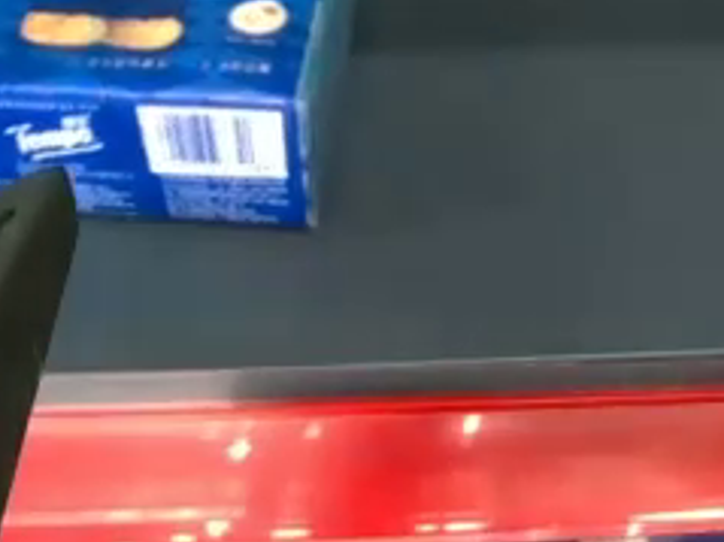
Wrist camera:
Relative to the camera, pixel column 564, row 331 sits at a depth of 10.5 inches.
The Euclidean distance from pixel column 368, row 337 to pixel column 564, row 331 measures 2.1 inches.
Of pixel column 661, row 13 and pixel column 40, row 479, the shallower in depth is pixel column 40, row 479.
Pixel column 107, row 10 has a depth from the camera of 11.2 inches.
A string stretched from pixel column 131, row 71 to pixel column 143, row 364 would measure 3.1 inches.
The vector from pixel column 661, row 13 to pixel column 40, row 479 has a length of 10.8 inches.
Seen from the camera, pixel column 143, row 364 lies at a depth of 10.3 inches.
From where the picture was taken, pixel column 131, row 71 is about 10.5 inches away.
